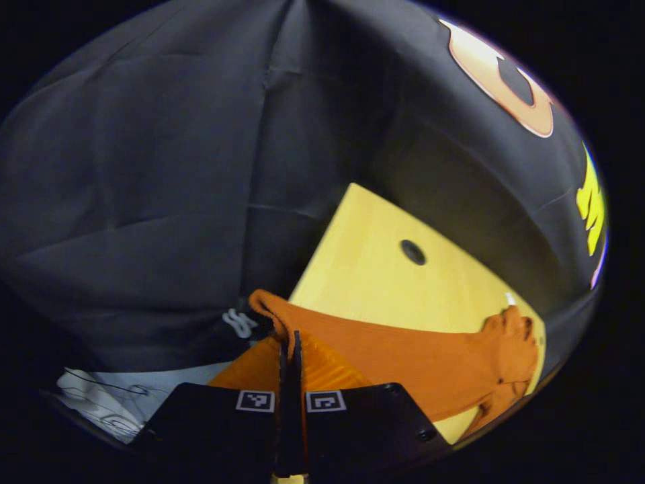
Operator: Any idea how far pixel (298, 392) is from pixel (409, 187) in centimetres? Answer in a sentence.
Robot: The distance of pixel (298, 392) from pixel (409, 187) is about 40.7cm.
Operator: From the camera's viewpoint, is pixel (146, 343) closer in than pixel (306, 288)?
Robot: No.
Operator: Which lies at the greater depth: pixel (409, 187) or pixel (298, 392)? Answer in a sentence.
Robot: Comparing how far pixel (409, 187) and pixel (298, 392) are from the camera, the farther is pixel (409, 187).
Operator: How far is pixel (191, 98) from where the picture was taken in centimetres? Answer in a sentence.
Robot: Pixel (191, 98) lies at roughly 17.7cm from the camera.
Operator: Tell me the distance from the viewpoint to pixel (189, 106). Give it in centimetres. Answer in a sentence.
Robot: Looking through the camera, pixel (189, 106) is about 18.5cm away.
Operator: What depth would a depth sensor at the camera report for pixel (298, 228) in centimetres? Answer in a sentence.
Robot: The image puts pixel (298, 228) at a depth of 52.9cm.
